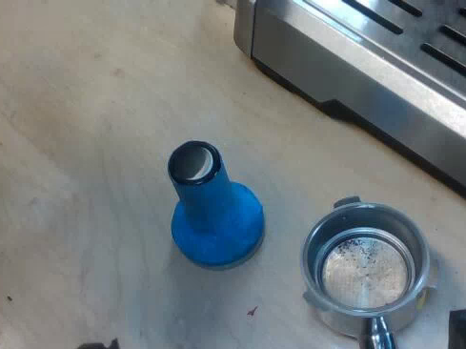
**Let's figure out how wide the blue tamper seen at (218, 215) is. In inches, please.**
Approx. 1.8 in

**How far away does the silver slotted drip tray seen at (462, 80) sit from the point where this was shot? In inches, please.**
Approx. 11.2 in

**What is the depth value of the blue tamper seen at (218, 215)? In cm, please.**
Approx. 28.9 cm

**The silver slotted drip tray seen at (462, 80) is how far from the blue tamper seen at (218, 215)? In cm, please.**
Approx. 13.5 cm

